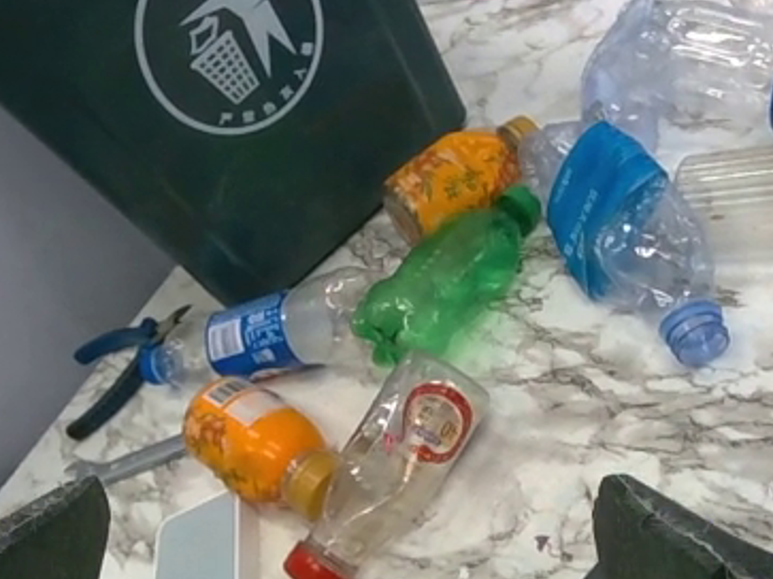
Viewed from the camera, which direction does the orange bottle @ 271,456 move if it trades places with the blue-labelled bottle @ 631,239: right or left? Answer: right
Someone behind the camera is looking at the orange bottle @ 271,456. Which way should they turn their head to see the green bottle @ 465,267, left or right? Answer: right
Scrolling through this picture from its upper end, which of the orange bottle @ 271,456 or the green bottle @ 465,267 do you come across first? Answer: the green bottle
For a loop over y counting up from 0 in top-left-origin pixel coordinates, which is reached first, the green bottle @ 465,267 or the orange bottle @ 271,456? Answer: the green bottle
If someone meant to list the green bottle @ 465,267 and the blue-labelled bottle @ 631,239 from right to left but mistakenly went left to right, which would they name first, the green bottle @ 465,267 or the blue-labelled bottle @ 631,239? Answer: the green bottle
